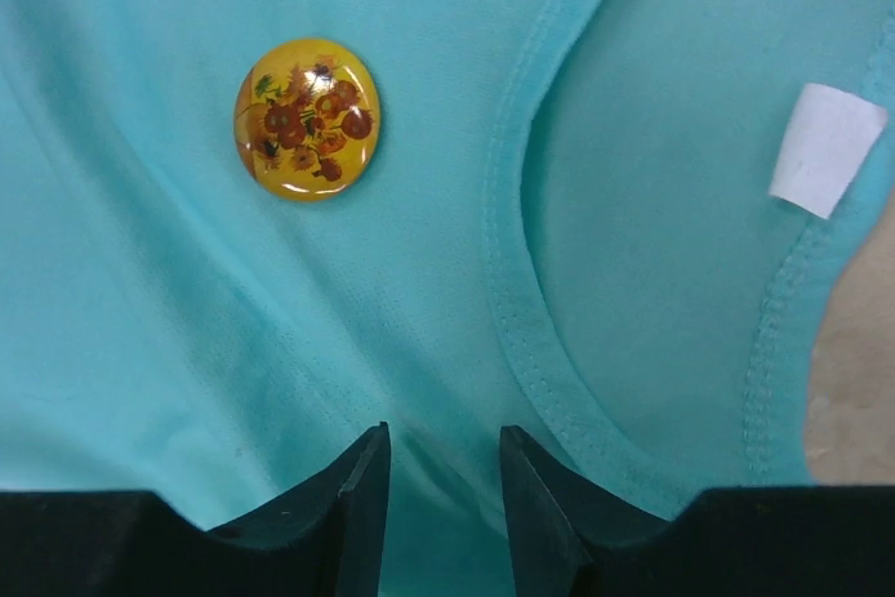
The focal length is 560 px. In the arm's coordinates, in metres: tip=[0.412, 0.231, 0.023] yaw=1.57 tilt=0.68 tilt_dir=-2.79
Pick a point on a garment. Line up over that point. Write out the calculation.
Garment: pixel (168, 326)
Going straight down, the gripper lands at: (452, 423)
Offset right in the picture ≈ -0.092 m
Offset up in the picture ≈ 0.024 m
Picture right, in the arm's axes = (cos(yaw), sin(yaw)) = (cos(1.57), sin(1.57)) = (0.001, 1.000)
Picture up, in the arm's axes = (-sin(yaw), cos(yaw)) = (-1.000, 0.001)
Move = offset right × picture right + offset up × picture up = -0.092 × (0.001, 1.000) + 0.024 × (-1.000, 0.001) = (-0.024, -0.092) m
New position = tip + move = (0.412, 0.231) + (-0.024, -0.092) = (0.388, 0.139) m
Length of the move = √((-0.024)² + (-0.092)²) = 0.095 m
Lined up to begin with (within 0.02 m)? 0.095 ≥ 0.02, so no
